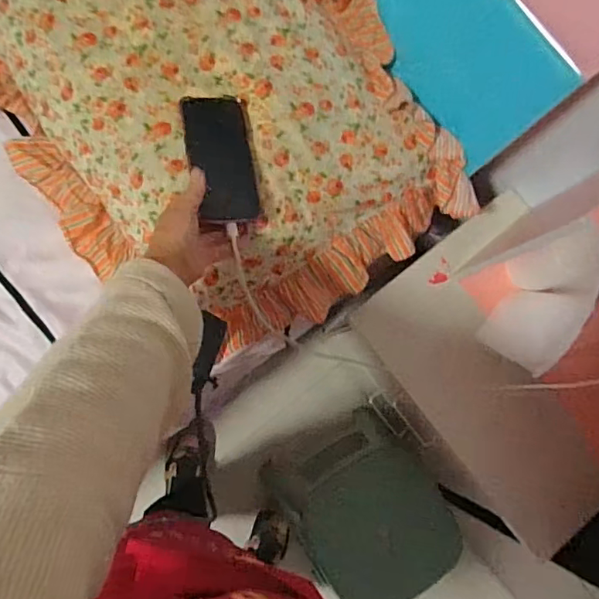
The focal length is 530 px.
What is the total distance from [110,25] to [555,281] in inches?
26.49

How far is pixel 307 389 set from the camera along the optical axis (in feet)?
4.284

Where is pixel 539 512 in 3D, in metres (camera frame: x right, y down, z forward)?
(0.353, 0.314, 0.804)

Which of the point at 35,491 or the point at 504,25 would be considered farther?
the point at 504,25

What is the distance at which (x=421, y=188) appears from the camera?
73.6cm

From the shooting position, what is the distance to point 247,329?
0.721 meters

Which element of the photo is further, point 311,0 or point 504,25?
point 311,0

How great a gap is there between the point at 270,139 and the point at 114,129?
0.623 feet

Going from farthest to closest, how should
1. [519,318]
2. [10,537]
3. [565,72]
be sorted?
[519,318], [565,72], [10,537]

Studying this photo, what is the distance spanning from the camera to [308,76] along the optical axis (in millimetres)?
661

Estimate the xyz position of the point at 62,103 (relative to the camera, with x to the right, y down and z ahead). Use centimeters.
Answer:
(-30.0, -24.7, 65.2)

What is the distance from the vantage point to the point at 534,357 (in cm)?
78.2

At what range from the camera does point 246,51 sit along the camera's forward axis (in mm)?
650

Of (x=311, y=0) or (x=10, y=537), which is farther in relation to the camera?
(x=311, y=0)

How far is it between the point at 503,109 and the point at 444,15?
0.131m

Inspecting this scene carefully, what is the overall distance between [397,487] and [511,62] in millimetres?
754

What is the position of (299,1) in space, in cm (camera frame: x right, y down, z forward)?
(-0.1, -39.2, 69.2)

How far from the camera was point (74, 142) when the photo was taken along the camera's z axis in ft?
2.178

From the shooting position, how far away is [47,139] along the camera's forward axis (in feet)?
2.298

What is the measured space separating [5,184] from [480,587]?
1.307 metres

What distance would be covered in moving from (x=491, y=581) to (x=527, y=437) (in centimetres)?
64.0

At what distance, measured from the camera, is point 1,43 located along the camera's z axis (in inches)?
27.17

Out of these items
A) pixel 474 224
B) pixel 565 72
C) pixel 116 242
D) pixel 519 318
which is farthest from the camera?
pixel 474 224
